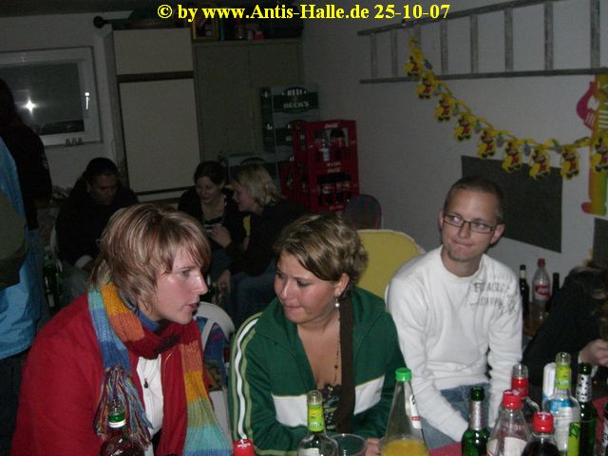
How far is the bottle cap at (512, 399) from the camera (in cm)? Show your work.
Opposite edges: (501, 402), (522, 402)
True span ≈ 3.4 cm
Span in the image = 522 - 501 = 21 px
Focal length ≈ 670 px
Depth = focal length × true span / span in the image = 670 × 3.4 / 21 = 108.5 cm
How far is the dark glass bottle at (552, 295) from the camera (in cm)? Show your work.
Opposite edges: (556, 272), (548, 311)
True span ≈ 19.0 cm
Span in the image = √((556 - 548)² + (311 - 272)²) = 40 px
Depth = focal length × true span / span in the image = 670 × 19.0 / 40 = 318.2 cm
